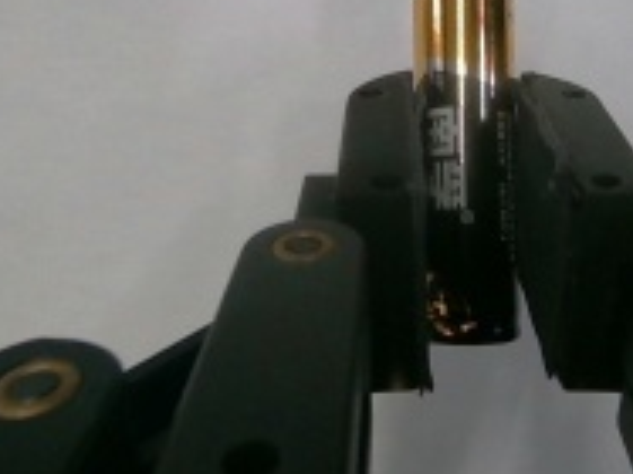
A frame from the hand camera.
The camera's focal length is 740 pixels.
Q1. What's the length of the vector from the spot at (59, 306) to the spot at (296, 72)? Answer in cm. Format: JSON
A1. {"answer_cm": 5.9}

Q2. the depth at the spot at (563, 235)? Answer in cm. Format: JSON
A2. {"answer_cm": 8.3}

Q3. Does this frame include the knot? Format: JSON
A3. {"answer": false}

